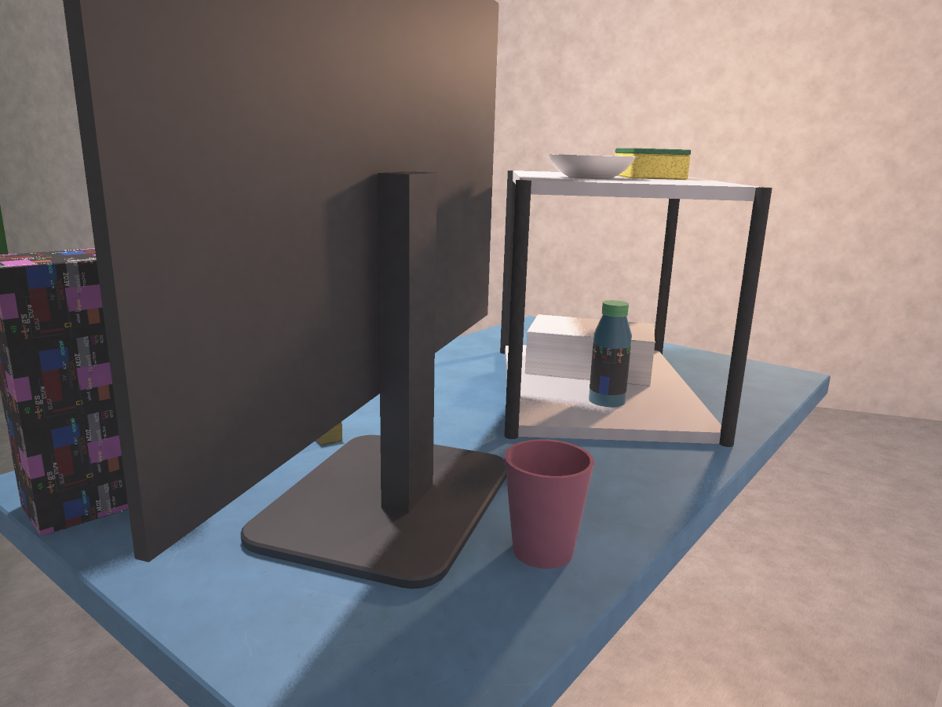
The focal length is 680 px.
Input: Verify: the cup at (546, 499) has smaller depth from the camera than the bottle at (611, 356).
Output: Yep.
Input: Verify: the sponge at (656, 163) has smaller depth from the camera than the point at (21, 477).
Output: Nope.
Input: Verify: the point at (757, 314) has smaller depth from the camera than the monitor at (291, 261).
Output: Nope.
